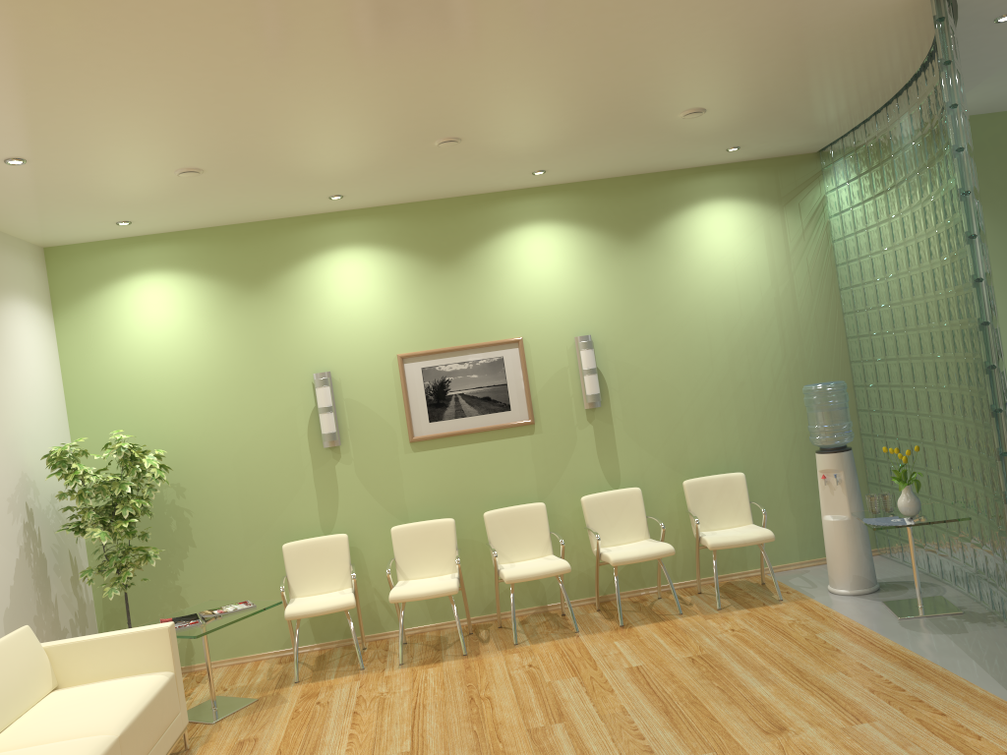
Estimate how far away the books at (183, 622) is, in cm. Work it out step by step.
Edges: (161, 623), (199, 616)
Physical size: about 24.4 cm
Size in pixels = sqrt((199 - 161)^2 + (623 - 616)^2) = 39 px
Focal length: about 870 px
Depth = focal length * physical size / size in pixels = 870 * 24.4 / 39 = 544.3 cm
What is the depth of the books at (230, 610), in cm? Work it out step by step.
Edges: (199, 617), (253, 603)
Physical size: about 37.1 cm
Size in pixels = sqrt((253 - 199)^2 + (617 - 603)^2) = 56 px
Depth = focal length * physical size / size in pixels = 870 * 37.1 / 56 = 576.4 cm
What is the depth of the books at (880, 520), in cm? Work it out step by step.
Edges: (864, 522), (902, 520)
Physical size: about 24.5 cm
Size in pixels = sqrt((902 - 864)^2 + (522 - 520)^2) = 38 px
Depth = focal length * physical size / size in pixels = 870 * 24.5 / 38 = 560.9 cm
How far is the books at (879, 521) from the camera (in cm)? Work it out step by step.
Edges: (862, 520), (896, 520)
Physical size: about 21.5 cm
Size in pixels = 896 - 862 = 34 px
Depth = focal length * physical size / size in pixels = 870 * 21.5 / 34 = 550.1 cm
